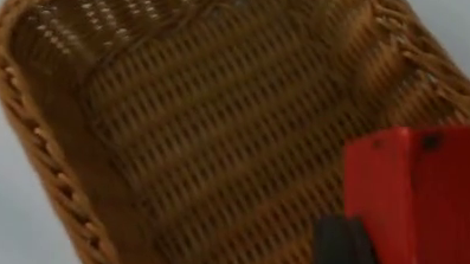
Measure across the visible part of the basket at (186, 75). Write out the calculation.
Actual size ≈ 19.6 cm
Edge pixels: (57, 214), (418, 20)
Size in pixels = sqrt((418 - 57)^2 + (214 - 20)^2) = 410 px
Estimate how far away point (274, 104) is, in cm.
39.9
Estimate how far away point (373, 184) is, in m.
0.104
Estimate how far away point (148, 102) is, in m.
0.395
